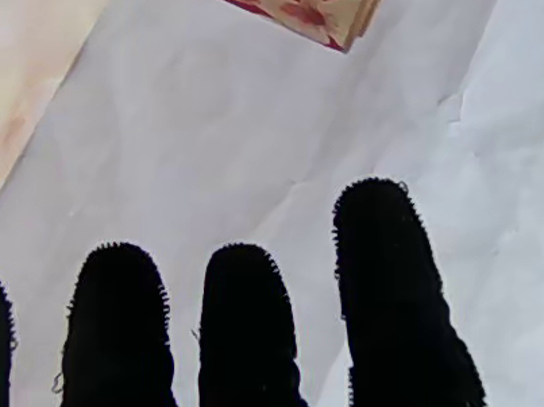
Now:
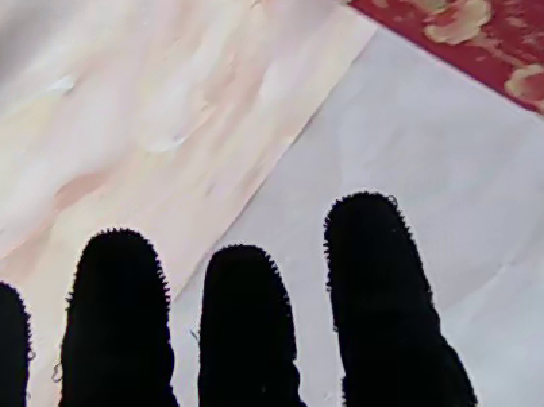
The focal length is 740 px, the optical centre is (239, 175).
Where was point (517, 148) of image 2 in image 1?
[297, 61]
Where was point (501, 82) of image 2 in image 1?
out of view
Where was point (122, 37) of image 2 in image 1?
out of view
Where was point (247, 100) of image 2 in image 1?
out of view
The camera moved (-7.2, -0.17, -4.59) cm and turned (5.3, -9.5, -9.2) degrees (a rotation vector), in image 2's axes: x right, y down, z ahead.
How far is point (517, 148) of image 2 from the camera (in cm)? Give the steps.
Same point in image 1: (297, 61)
Lens distortion: small
With the camera's turn undone = (297, 61) rotated by (-5.3, 9.5, 9.2) degrees = (434, 149)
Parallax in x = 434 − 517 = -83 px
Pixels from centre = 434 − 239 = 195 px
Depth = (focal length × move right − pixels from centre × move ahead) / parallax = (740 × (-7.2) − 195 × (-4.59)) / (-83) = (-5328 − (-895.05)) / (-83) = -4432.95 / (-83) = 53.4 cm
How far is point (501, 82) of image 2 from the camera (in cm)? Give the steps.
Same point in image 1: out of view, so can't triangulate
Estimated depth ≈ 32.6 cm
